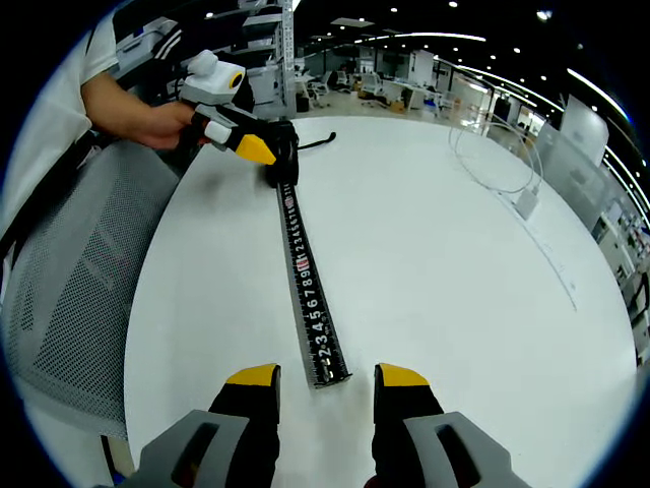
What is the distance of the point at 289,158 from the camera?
0.831 feet

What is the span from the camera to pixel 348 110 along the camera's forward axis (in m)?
3.23

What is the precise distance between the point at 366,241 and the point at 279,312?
0.374ft

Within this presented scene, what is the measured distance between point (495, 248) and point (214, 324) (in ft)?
1.10

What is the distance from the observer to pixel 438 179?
1.054 feet

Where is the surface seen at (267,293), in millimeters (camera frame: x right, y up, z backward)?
(-54, -31, -183)

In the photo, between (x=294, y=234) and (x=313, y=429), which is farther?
(x=294, y=234)

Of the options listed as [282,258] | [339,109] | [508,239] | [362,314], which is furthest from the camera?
[339,109]

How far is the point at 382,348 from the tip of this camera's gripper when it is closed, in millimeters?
49

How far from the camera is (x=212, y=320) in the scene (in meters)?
0.16

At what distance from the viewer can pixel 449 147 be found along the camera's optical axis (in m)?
0.44

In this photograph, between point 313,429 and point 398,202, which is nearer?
point 313,429

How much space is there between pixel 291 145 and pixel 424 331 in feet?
0.85

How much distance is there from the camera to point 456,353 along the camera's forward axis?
0.15m

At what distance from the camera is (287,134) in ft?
0.80

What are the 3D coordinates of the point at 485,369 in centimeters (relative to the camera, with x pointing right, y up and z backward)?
(14.1, -9.9, -13.5)

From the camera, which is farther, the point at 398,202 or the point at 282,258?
the point at 398,202

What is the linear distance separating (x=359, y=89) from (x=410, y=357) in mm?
5298

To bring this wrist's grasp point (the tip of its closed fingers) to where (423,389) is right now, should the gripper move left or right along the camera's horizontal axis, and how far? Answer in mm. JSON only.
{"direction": "right", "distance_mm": 36}

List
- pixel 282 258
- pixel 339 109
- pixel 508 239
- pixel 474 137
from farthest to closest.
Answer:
pixel 339 109 → pixel 474 137 → pixel 508 239 → pixel 282 258

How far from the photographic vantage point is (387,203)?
0.27m

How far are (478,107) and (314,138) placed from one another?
5.55m

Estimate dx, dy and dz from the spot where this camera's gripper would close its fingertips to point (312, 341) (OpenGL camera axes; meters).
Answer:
(-0.015, 0.004, -0.018)

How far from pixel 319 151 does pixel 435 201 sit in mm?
224

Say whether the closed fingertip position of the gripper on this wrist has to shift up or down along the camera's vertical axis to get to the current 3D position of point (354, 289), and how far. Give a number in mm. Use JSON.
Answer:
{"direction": "up", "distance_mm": 35}

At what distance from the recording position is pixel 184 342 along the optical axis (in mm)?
147

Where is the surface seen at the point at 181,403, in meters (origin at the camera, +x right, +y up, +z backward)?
(-0.119, -0.116, -0.113)
